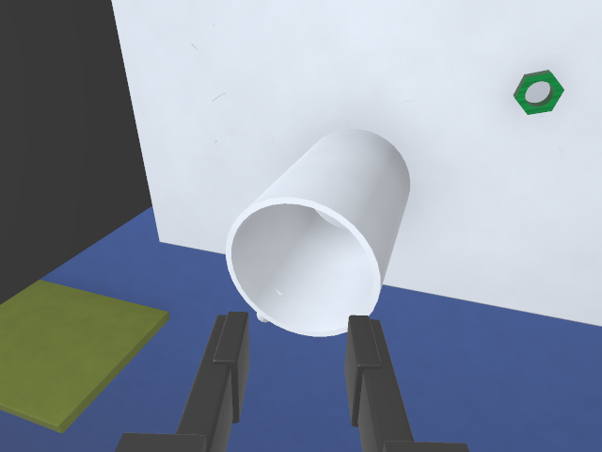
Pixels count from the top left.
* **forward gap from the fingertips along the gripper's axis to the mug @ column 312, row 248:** 108 millimetres
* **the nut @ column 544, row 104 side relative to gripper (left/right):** right
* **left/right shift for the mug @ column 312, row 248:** right by 7 millimetres
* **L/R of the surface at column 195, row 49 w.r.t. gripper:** left
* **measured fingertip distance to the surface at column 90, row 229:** 297 millimetres
